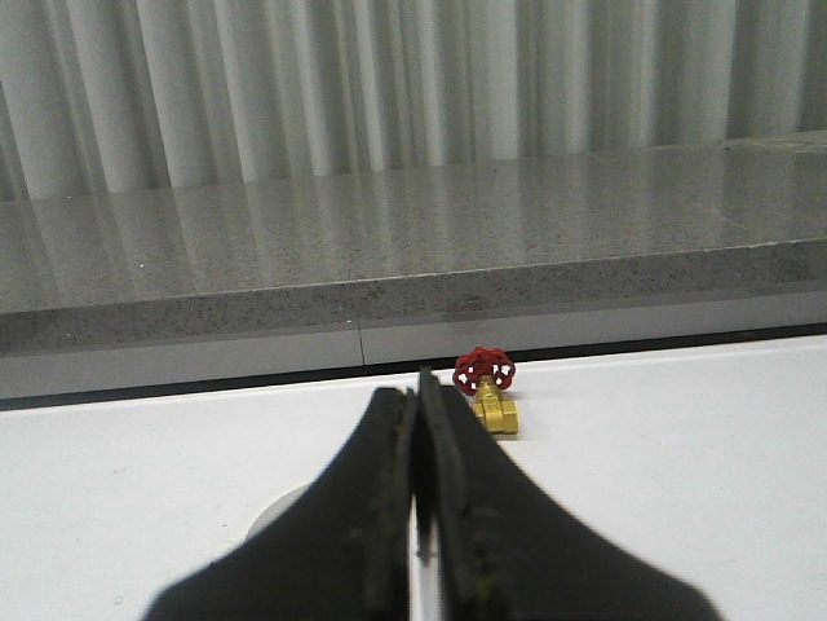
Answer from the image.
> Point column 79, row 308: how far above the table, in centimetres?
9.5 centimetres
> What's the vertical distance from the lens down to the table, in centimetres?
27.5 centimetres
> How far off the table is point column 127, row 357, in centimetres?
4.0 centimetres
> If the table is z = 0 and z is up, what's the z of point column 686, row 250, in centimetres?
9.6 centimetres
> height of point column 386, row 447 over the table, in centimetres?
22.1 centimetres
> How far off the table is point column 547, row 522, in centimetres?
22.2 centimetres
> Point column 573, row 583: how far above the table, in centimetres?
22.6 centimetres
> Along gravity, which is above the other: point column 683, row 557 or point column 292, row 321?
point column 292, row 321
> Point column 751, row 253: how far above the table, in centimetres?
8.8 centimetres
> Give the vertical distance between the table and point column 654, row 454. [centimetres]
0.0 centimetres
